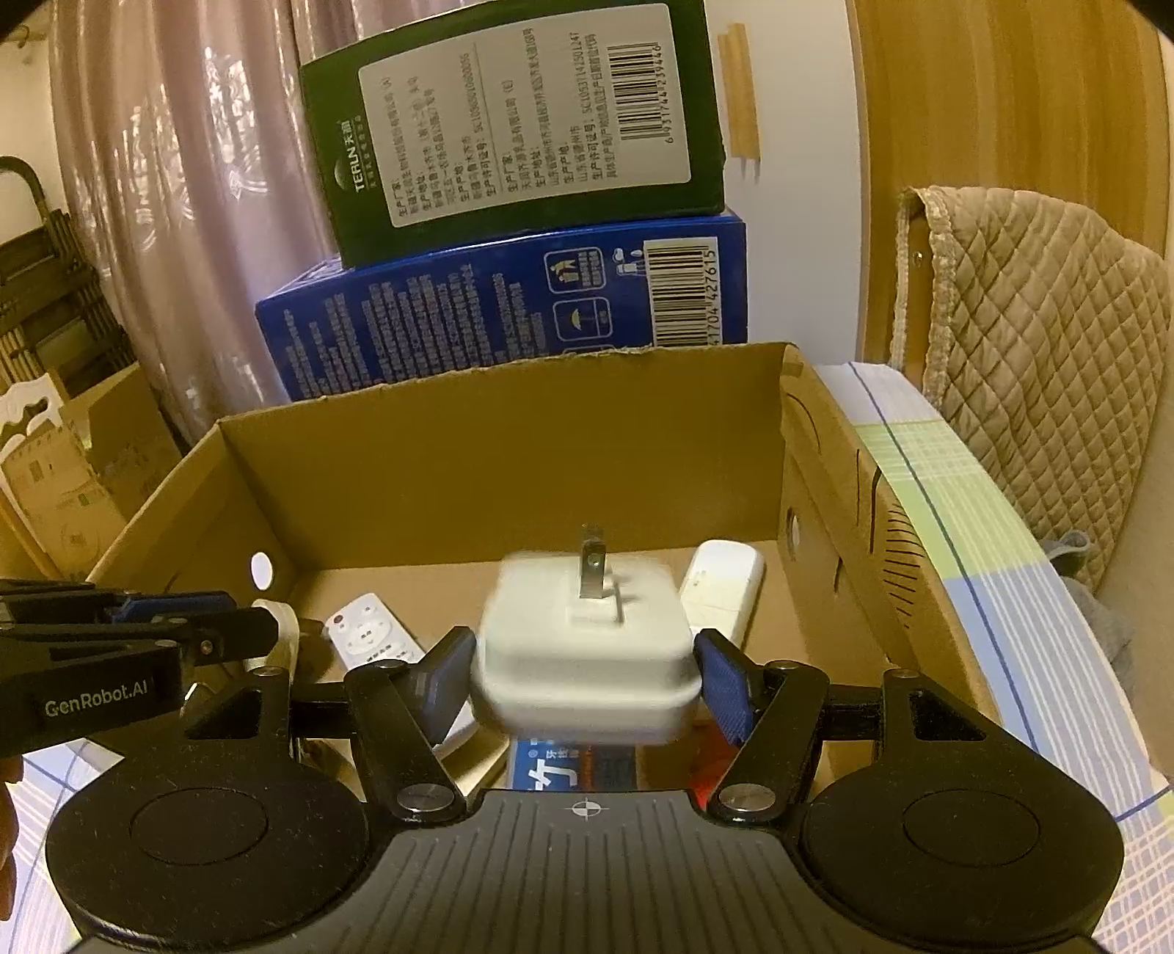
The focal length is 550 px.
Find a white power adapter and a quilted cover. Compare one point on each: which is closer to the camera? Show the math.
White power adapter: at (585, 643), depth ≈ 12.0 cm
Quilted cover: at (1021, 336), depth ≈ 38.2 cm
Comparison: 12.0 < 38.2
Closer: white power adapter
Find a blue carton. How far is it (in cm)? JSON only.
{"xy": [340, 329], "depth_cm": 28.1}
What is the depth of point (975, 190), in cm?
33.5
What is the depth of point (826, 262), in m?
0.521
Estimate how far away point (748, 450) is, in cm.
28.1
